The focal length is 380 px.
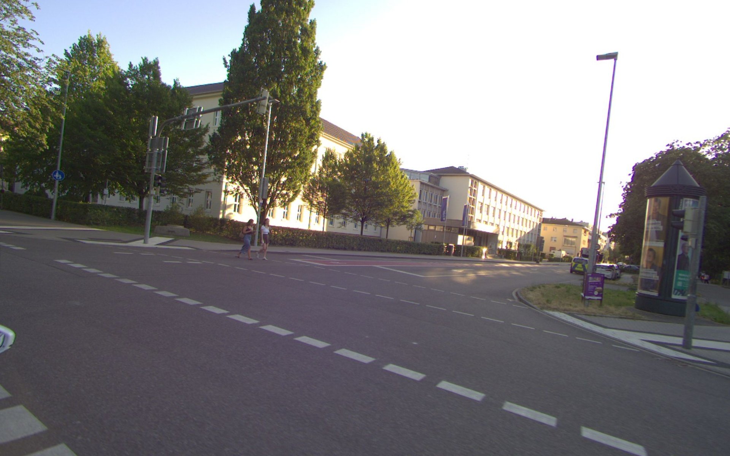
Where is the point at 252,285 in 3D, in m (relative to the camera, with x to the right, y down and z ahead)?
(-2.84, 1.13, 9.34)

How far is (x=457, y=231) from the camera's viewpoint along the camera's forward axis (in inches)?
2119

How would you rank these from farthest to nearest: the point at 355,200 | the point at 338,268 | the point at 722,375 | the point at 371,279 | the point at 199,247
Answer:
the point at 355,200
the point at 199,247
the point at 338,268
the point at 371,279
the point at 722,375

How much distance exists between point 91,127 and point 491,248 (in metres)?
55.0

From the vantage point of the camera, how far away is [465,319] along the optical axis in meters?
8.58

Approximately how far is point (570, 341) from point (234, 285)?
7547 millimetres

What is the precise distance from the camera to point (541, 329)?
892 centimetres

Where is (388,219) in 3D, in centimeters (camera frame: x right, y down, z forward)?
(248, -214, 4388)

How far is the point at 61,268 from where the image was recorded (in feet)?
27.1

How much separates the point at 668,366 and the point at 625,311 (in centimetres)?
675

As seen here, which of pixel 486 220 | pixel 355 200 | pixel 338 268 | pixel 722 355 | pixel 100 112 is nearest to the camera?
pixel 722 355

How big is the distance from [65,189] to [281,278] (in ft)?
85.5

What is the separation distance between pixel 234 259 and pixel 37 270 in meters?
7.47

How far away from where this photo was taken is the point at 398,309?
8694mm

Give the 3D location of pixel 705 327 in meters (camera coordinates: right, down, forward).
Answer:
(10.83, 2.74, 12.00)

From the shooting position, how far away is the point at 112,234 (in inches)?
738

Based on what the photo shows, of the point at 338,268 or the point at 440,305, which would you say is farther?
the point at 338,268

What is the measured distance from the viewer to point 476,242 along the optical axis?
64046mm

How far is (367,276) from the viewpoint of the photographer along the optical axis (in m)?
14.9

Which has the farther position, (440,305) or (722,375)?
(440,305)

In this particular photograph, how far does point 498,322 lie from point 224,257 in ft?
36.5

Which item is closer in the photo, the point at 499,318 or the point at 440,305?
the point at 499,318

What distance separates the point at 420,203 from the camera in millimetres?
64281
